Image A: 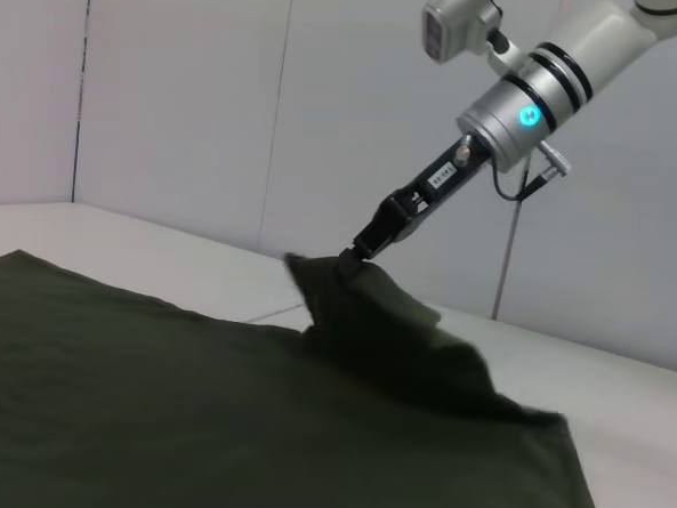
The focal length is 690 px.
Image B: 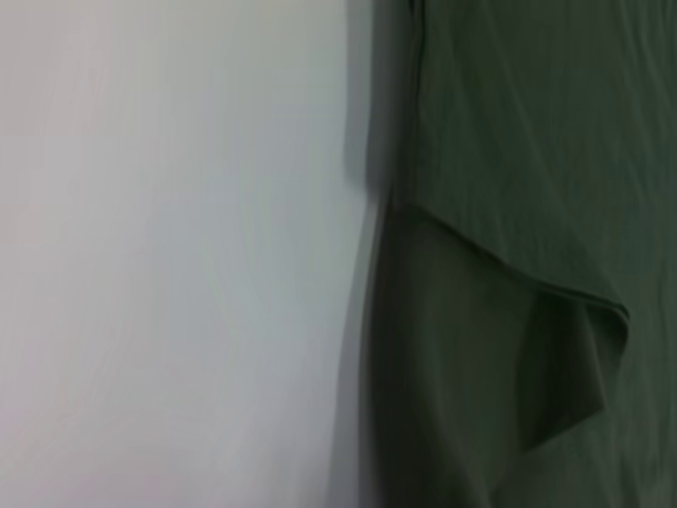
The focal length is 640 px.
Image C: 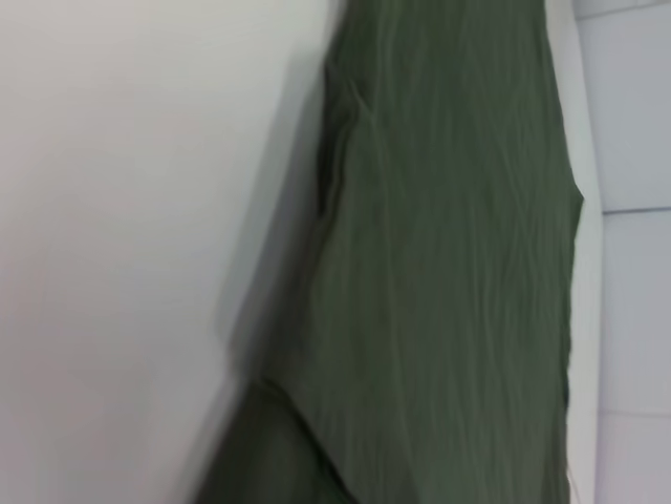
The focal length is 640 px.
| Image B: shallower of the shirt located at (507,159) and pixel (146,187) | pixel (146,187) |
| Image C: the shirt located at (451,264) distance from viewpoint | 32.8 centimetres |
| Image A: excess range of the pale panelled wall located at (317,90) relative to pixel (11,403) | 50.3 centimetres |
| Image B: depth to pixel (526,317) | 23.7 centimetres |
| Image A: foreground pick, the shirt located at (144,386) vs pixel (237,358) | the shirt located at (144,386) |
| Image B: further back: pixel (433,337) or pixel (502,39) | pixel (502,39) |
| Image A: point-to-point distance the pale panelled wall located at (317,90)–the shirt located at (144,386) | 56.7 centimetres |
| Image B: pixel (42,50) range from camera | 13.1 centimetres |
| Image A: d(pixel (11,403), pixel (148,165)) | 70.8 centimetres |
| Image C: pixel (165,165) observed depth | 14.6 centimetres |
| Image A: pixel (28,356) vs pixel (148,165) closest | pixel (28,356) |
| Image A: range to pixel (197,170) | 109.4 centimetres |
